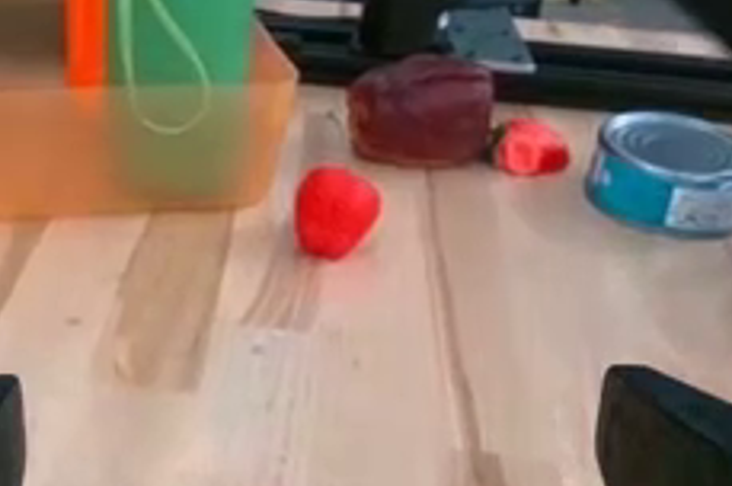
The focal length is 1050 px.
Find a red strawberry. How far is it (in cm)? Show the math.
Position in the image: (340, 199)
Opposite edges: (337, 167), (337, 257)
Span in the image = 257 - 167 = 90 px
Actual span ~ 4.1 cm
Depth = focal length * actual span / span in the image = 1050 * 4.1 / 90 = 47.8 cm
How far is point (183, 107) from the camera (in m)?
0.476
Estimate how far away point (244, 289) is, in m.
0.457
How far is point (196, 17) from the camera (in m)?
0.488
